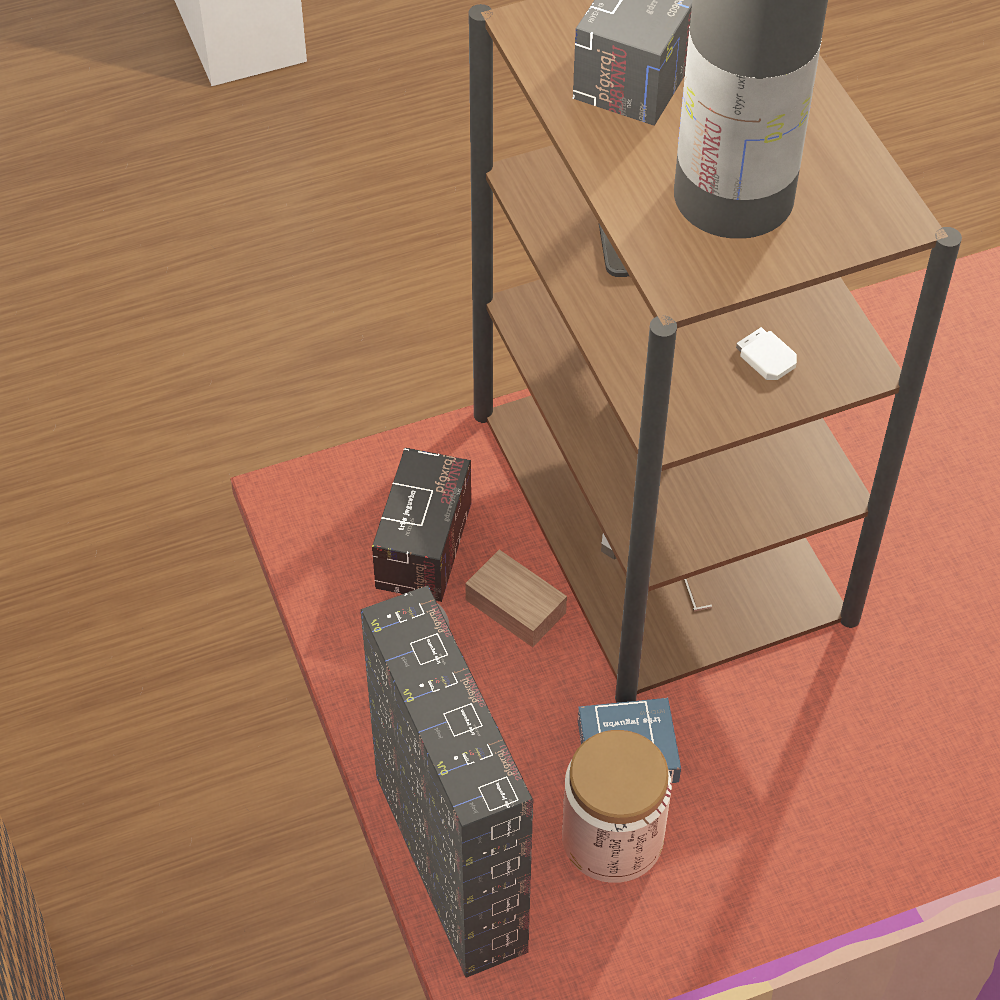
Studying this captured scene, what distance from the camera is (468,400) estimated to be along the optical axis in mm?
3058

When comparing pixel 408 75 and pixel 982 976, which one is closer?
pixel 982 976

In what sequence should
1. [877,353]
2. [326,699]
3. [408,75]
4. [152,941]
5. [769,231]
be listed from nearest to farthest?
[769,231], [877,353], [326,699], [152,941], [408,75]

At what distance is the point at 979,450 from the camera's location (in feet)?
6.699

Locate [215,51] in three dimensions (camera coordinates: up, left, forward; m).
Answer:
(0.717, 0.455, 3.372)

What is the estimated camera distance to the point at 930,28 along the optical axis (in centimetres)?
351.6

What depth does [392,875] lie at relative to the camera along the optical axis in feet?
5.843

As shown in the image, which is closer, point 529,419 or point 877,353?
point 877,353

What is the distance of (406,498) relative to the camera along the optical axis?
192.0 cm

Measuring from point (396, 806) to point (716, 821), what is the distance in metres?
0.276

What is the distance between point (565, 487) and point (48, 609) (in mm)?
1090

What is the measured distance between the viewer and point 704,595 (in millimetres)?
1935

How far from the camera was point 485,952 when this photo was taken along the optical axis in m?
1.702

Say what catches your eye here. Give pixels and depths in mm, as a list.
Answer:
- jar (615, 806): 1685 mm
- box (449, 780): 1526 mm

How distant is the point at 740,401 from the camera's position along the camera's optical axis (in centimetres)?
163.8

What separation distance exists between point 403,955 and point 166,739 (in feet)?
1.421

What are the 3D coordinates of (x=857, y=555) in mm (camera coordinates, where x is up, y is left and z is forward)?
(-48, -311, 1838)

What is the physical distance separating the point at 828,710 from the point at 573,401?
14.03 inches
